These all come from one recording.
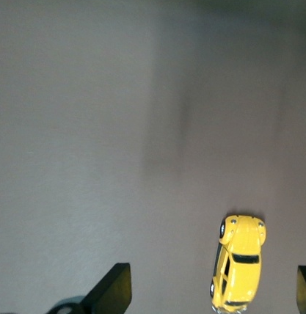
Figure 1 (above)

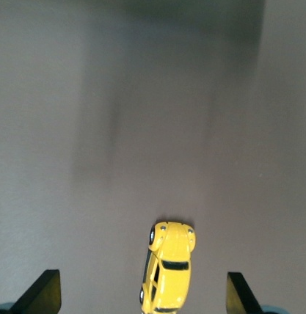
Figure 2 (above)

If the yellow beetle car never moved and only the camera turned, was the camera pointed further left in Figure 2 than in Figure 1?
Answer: no
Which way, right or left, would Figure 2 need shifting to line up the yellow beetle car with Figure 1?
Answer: right
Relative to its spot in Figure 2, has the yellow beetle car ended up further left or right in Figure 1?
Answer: right
